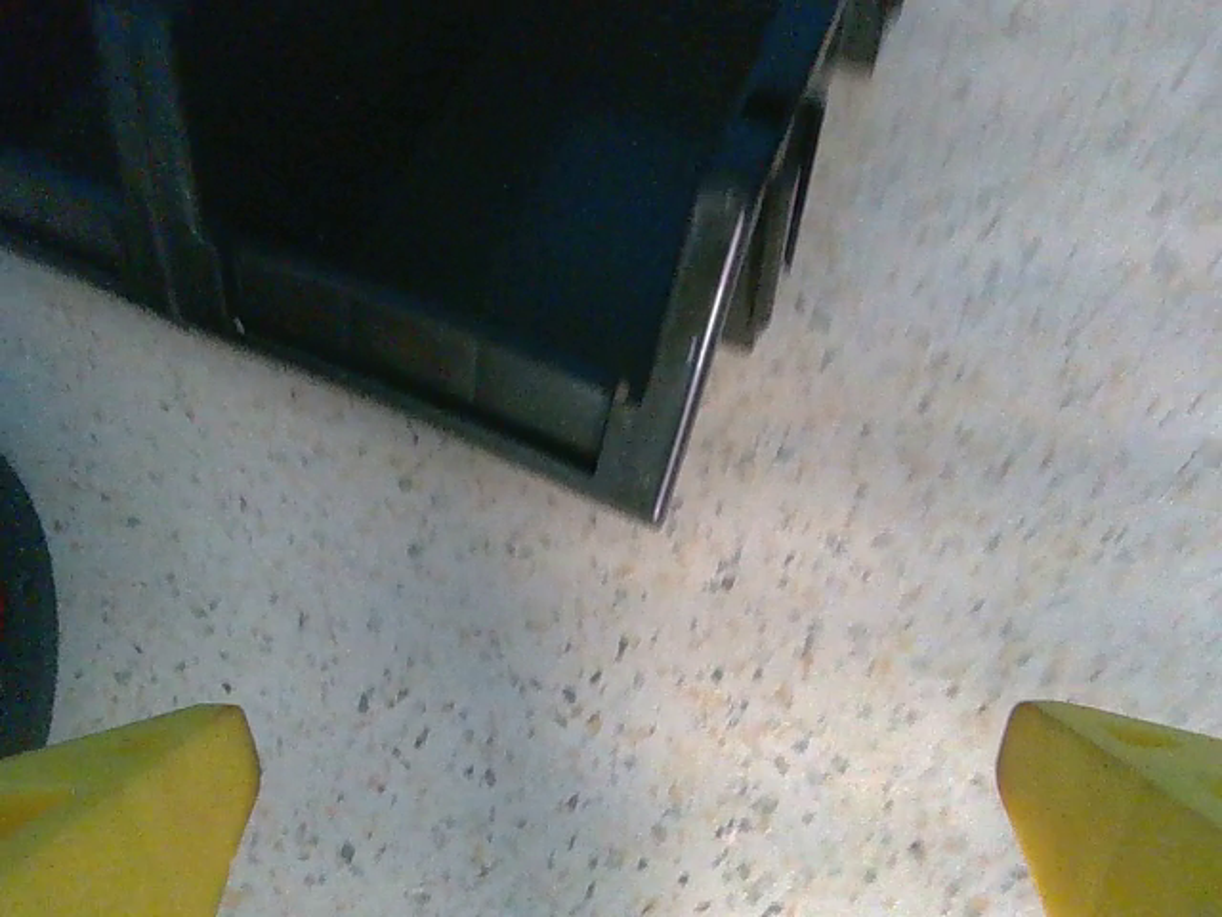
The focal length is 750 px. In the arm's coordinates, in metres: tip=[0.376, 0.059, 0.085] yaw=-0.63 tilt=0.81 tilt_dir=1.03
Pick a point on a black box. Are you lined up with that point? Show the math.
Black box: pixel (480, 213)
Going straight down, the gripper lands at: (656, 740)
Offset right in the image: about -0.044 m
Offset up in the image: about 0.135 m
Image right, in the arm's axes = (cos(yaw), sin(yaw)) = (cos(-0.63), sin(-0.63)) = (0.808, -0.589)
Image up, in the arm's axes = (-sin(yaw), cos(yaw)) = (0.589, 0.808)
Move = offset right * image right + offset up * image up = -0.044 * (0.808, -0.589) + 0.135 * (0.589, 0.808) = (0.044, 0.135) m
Target = tip + move = (0.376, 0.059) + (0.044, 0.135) = (0.420, 0.194) m
Distance to move = sqrt(0.044^2 + 0.135^2) = 0.142 m
Lined up (within 0.02 m)? 0.142 >= 0.02, so no
